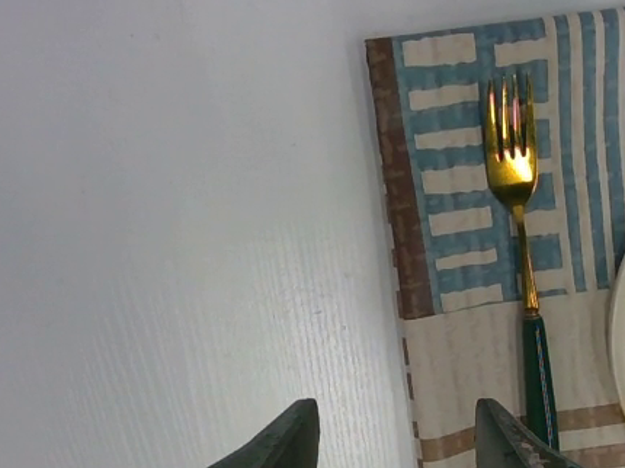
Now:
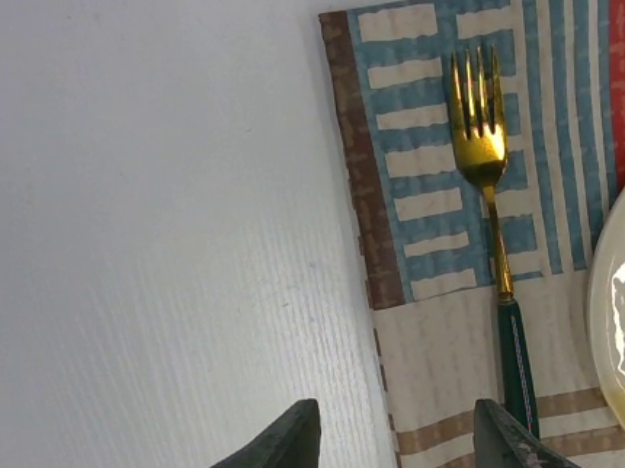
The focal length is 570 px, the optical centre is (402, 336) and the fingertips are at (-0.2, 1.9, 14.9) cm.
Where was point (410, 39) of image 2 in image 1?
[450, 66]
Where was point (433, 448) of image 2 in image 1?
[455, 456]
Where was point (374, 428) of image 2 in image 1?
[398, 434]
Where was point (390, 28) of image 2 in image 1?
[431, 54]
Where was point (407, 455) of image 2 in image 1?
[430, 462]
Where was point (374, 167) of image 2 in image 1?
[410, 184]
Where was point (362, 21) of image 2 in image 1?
[406, 47]
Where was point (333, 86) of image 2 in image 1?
[375, 107]
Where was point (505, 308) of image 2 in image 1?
[529, 322]
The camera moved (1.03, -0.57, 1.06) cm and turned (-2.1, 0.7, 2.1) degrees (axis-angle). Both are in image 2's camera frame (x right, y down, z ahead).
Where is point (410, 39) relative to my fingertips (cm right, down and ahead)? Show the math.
In image 1: (450, 66)
Lens distortion: small
With the camera's turn undone = (450, 66) rotated by (2.1, -0.7, -2.1) degrees = (433, 39)
Shift in x = 433 - 410 = 23 px
Pixels from centre = 433 - 402 = 31 px
Depth = (focal length * move right - pixels from centre * move ahead) / shift = (570 * 1.03 - 31 * 1.06) / 23 = (587.1 - 32.86) / 23 = 554.24 / 23 = 24.1 cm
Right of the camera = (x - centre x) * depth / focal length = (410 - 402) * 24.1 / 570 = 0.3 cm
Down from the camera = (y - centre y) * depth / focal length = (39 - 336) * 24.1 / 570 = -12.6 cm
From the fingertips = (right, down, depth) - fingertips = (0.3, -12.6, 24.1) - (-0.2, 1.9, 14.9) = (0.5, -14.5, 9.2) cm
Between the fingers? no
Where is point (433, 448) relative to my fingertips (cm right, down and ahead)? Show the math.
In image 1: (455, 456)
Lens distortion: small
With the camera's turn undone = (455, 456) rotated by (2.1, -0.7, -2.1) degrees = (452, 432)
Shift in x = 452 - 433 = 19 px
Pixels from centre = 452 - 402 = 50 px
Depth = (focal length * move right - pixels from centre * move ahead) / shift = (570 * 1.03 - 50 * 1.06) / 19 = (587.1 - 53) / 19 = 534.1 / 19 = 28.1 cm
Right of the camera = (x - centre x) * depth / focal length = (433 - 402) * 28.1 / 570 = 1.5 cm
Down from the camera = (y - centre y) * depth / focal length = (448 - 336) * 28.1 / 570 = 5.5 cm
From the fingertips = (right, down, depth) - fingertips = (1.5, 5.5, 28.1) - (-0.2, 1.9, 14.9) = (1.7, 3.6, 13.2) cm
Between the fingers? no
